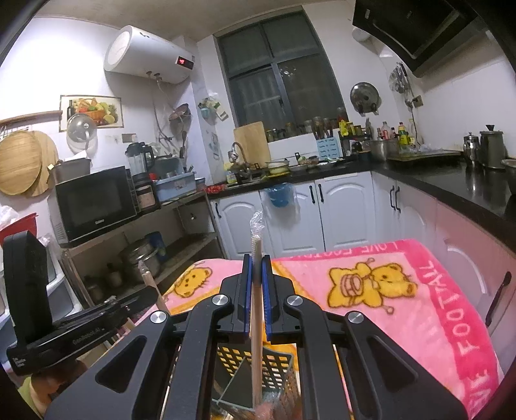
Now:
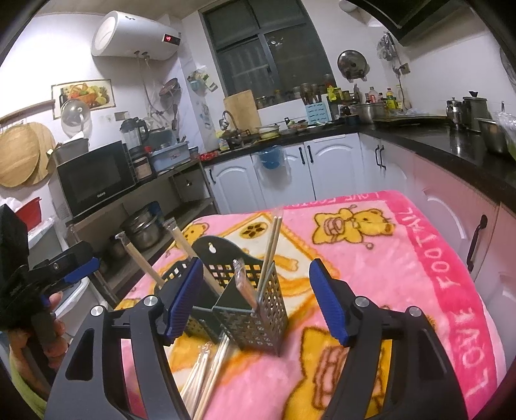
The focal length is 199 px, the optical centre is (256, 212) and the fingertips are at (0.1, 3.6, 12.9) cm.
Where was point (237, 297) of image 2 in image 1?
[246, 389]
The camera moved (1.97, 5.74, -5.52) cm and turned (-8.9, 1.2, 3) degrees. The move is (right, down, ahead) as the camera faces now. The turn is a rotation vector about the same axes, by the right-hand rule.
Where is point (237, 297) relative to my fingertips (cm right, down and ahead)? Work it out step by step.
Same point in image 1: (246, 389)
Lens distortion: too large to triangulate
Depth ≈ 25.8 cm
Right of the camera ≈ -2.6 cm
Down from the camera ≈ 11.8 cm
Offset = (right, down, depth) - fingertips = (-2.6, 11.8, 25.8) - (0.1, 3.6, 12.9) = (-2.7, 8.2, 12.9) cm
Would the fingertips close on that exact spot? no
